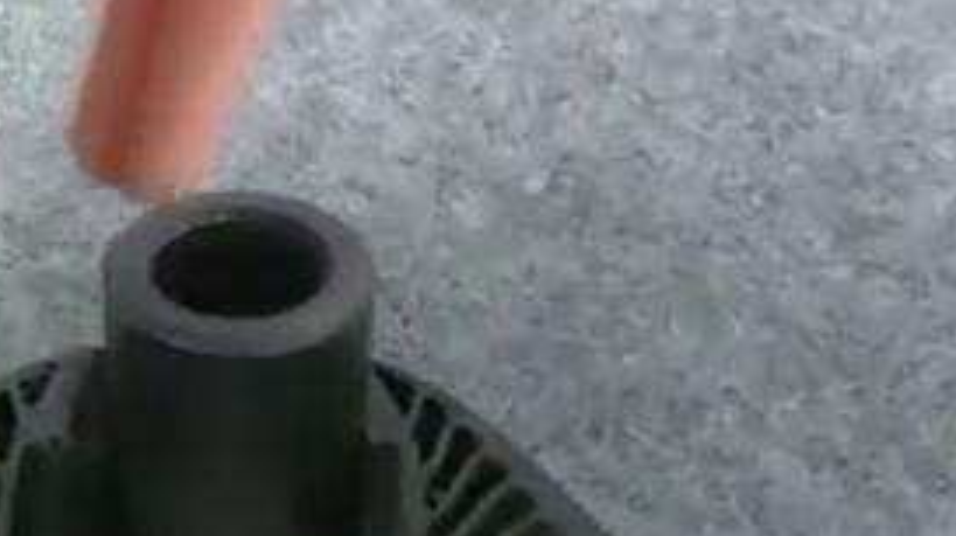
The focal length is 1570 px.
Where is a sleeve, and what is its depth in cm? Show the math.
Location: (236, 429)
Endpoints: (103, 441), (365, 461)
Span in the image = √((365 - 103)² + (461 - 441)²) = 263 px
Real span ≈ 1.9 cm
Depth = focal length × real span / span in the image = 1570 × 1.9 / 263 = 11.3 cm
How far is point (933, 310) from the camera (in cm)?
23.6
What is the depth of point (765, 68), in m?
0.257
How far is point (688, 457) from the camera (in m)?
0.228
